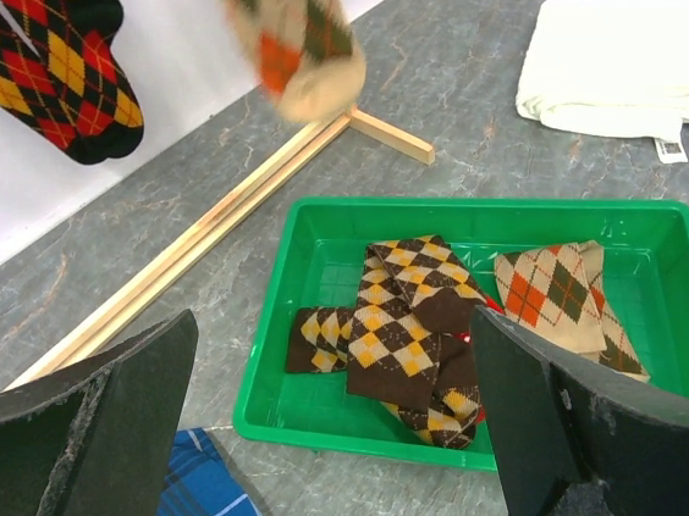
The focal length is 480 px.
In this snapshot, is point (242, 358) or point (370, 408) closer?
point (370, 408)

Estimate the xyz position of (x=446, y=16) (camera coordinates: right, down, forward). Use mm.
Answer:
(157, -374, 740)

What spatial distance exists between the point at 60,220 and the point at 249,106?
0.31 m

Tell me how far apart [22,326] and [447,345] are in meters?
0.50

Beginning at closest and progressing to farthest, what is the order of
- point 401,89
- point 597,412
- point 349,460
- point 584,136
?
point 597,412 → point 349,460 → point 584,136 → point 401,89

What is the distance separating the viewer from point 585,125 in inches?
21.93

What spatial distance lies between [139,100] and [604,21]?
616 millimetres

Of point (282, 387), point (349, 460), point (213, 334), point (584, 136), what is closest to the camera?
point (349, 460)

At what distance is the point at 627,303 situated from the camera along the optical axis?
0.44 m

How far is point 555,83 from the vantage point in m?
0.56

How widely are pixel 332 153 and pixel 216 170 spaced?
0.16 meters

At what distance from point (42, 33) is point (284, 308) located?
343 mm

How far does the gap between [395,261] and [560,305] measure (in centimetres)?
15.2

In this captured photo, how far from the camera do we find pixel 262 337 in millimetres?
423

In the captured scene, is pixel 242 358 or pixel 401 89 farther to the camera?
pixel 401 89

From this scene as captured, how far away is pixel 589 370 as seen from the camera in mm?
94

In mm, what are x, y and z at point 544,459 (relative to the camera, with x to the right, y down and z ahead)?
(41, 41, 97)

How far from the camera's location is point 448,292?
411 millimetres

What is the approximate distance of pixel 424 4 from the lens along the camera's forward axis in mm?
769

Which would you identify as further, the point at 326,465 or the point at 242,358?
the point at 242,358

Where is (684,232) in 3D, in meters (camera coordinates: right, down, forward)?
(0.290, -0.022, 0.408)

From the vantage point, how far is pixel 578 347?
1.359ft

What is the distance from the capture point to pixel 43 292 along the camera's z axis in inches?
22.93
